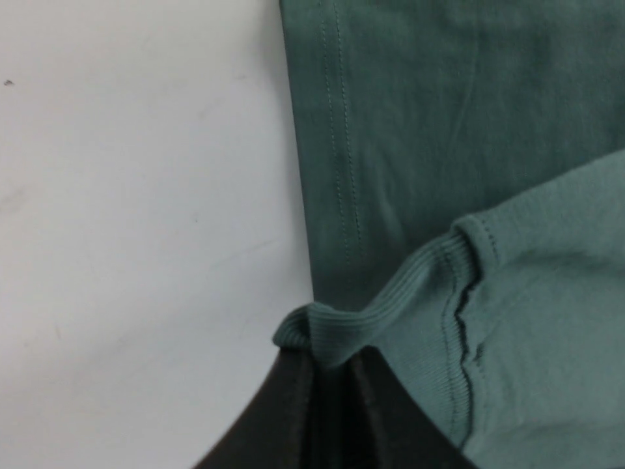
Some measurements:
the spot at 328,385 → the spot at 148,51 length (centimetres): 17.9
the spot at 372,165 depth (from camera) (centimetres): 23.1
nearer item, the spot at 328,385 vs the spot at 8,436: spot at 328,385
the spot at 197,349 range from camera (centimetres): 24.5
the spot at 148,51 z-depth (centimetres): 23.9
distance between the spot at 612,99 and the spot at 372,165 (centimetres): 9.3
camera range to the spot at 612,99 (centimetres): 22.3
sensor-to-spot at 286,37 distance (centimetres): 23.4
